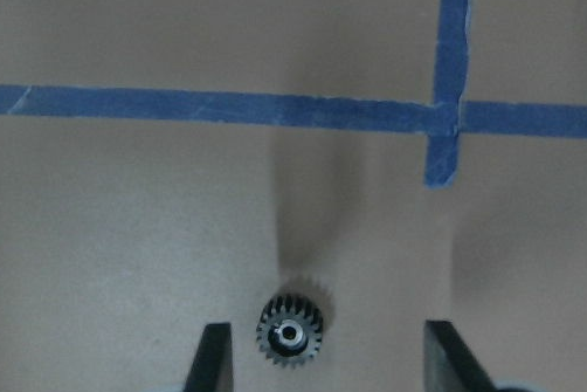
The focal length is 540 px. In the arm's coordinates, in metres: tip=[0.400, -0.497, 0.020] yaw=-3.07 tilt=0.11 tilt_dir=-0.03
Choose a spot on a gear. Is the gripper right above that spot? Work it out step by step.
Gear: pixel (290, 324)
Spot straight below the gripper: (329, 320)
Offset right in the picture: about -0.013 m
Offset up in the picture: about 0.000 m
Picture right, in the arm's axes = (cos(yaw), sin(yaw)) = (cos(-3.07), sin(-3.07)) = (-0.997, -0.072)
Picture up, in the arm's axes = (-sin(yaw), cos(yaw)) = (0.072, -0.997)
Move = offset right * picture right + offset up * picture up = -0.013 * (-0.997, -0.072) + 0.000 * (0.072, -0.997) = (0.013, 0.001) m
Goal = tip + move = (0.400, -0.497) + (0.013, 0.001) = (0.413, -0.496) m
Distance to move = sqrt(0.013^2 + 0.001^2) = 0.013 m
Lined up (within 0.02 m)? 0.013 < 0.02, so yes
